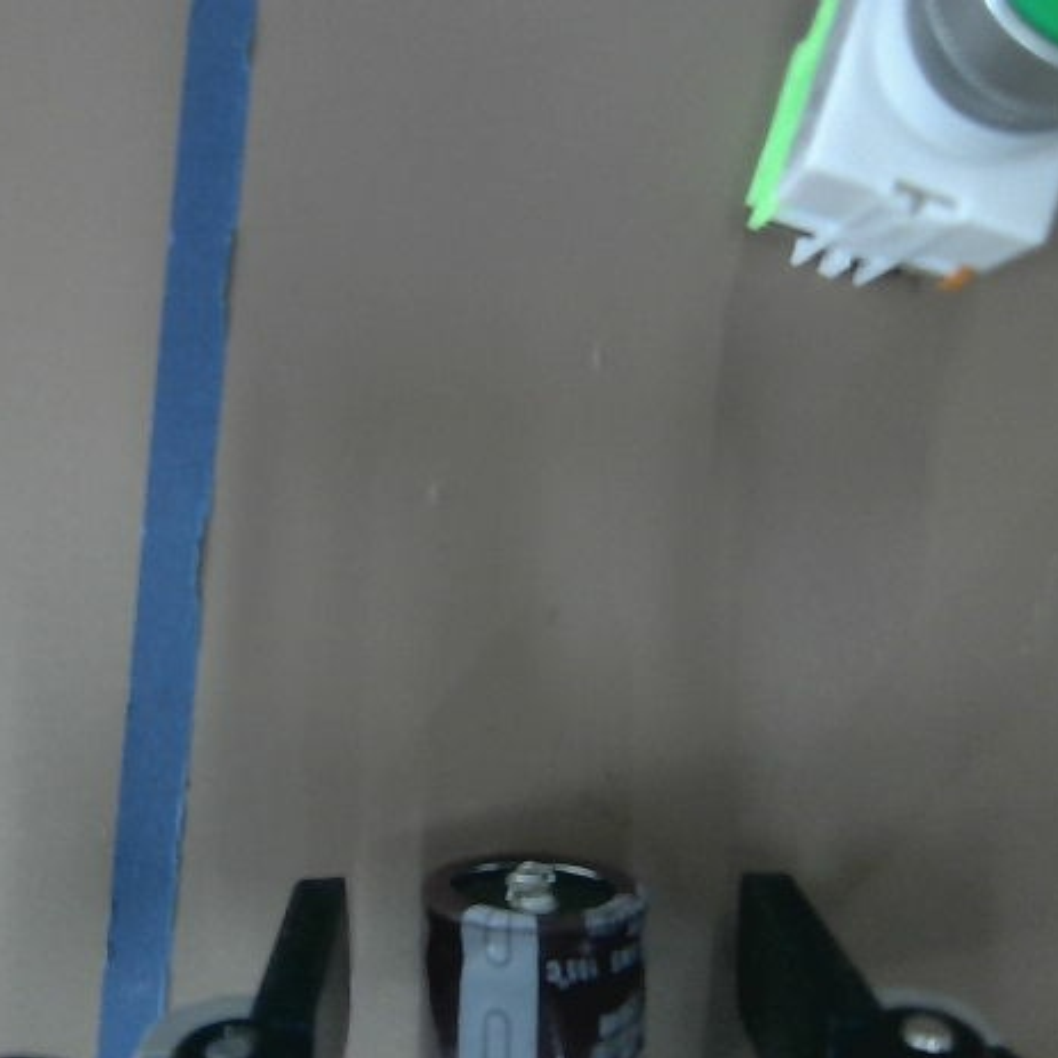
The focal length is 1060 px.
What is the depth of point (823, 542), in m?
0.157
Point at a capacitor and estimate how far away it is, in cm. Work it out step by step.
Position in the image: (533, 942)
Edges: (428, 975), (643, 975)
Size in the image = 643 - 428 = 215 px
Actual size: about 2.7 cm
Distance = focal length * actual size / size in the image = 1060 * 2.7 / 215 = 13.3 cm
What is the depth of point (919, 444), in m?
0.157
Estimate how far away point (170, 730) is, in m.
0.158
